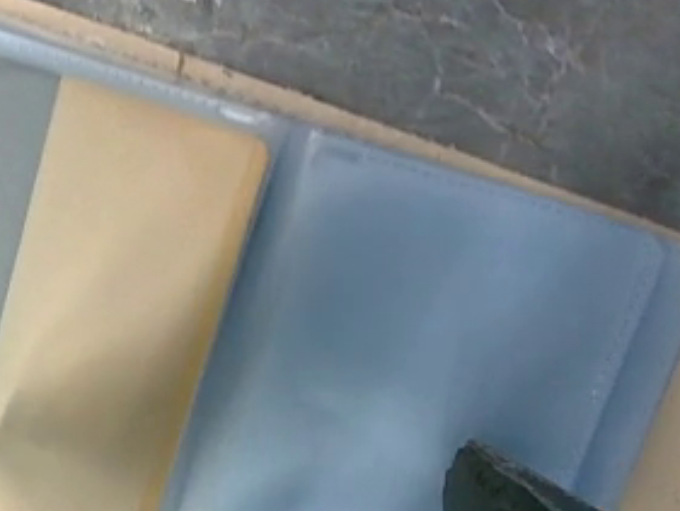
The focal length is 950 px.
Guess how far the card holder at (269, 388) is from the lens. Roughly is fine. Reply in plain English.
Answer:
Approximately 0.16m.
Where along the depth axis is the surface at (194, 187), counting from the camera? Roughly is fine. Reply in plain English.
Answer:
Approximately 0.15m.
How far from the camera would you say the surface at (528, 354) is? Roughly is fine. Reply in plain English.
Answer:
Looks like 0.16m.
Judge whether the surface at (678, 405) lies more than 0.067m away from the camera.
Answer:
yes
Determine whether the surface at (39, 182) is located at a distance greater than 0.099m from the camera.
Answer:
yes
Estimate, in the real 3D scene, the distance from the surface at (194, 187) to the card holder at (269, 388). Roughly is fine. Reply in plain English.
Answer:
Estimated: 0.04m.
